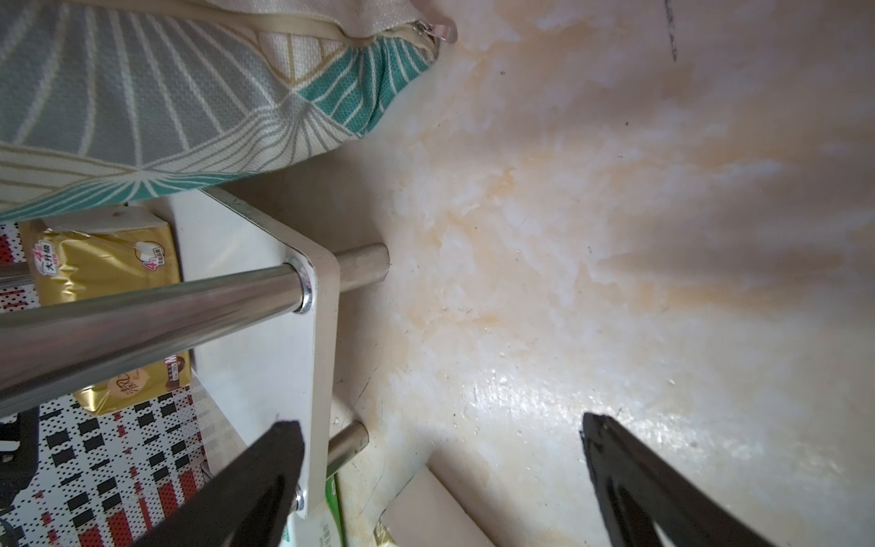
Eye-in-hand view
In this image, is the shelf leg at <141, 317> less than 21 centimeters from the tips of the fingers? Yes
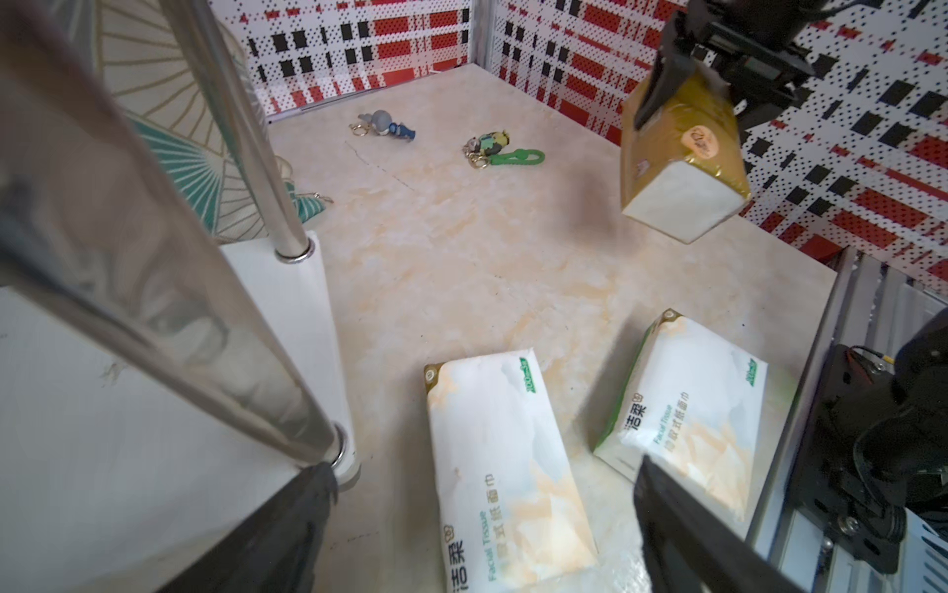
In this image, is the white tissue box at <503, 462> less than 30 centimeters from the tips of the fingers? Yes
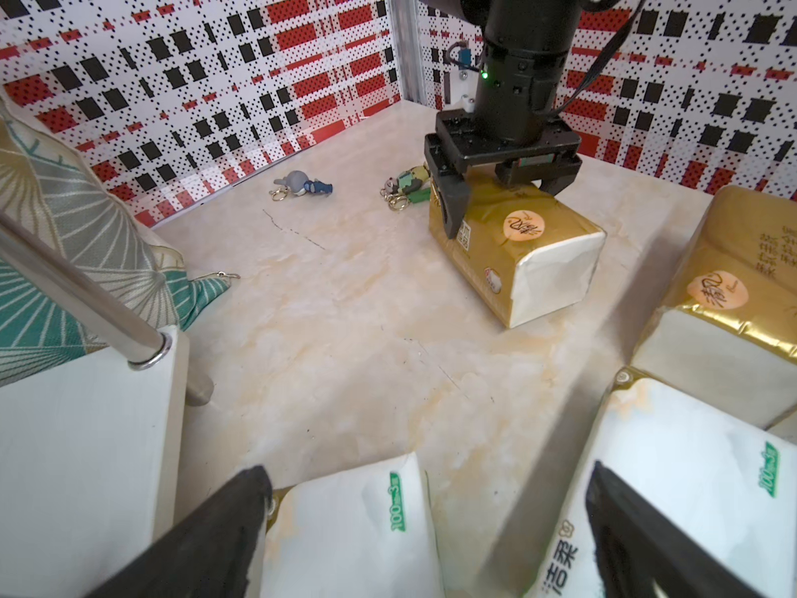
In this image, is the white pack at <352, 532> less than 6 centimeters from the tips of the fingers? No
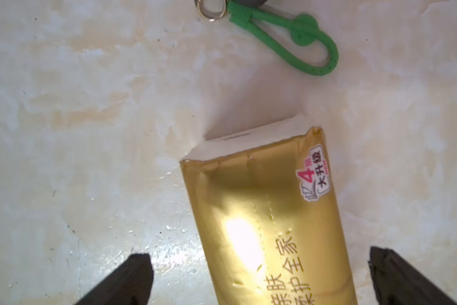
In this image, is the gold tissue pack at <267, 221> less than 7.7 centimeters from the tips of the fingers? Yes
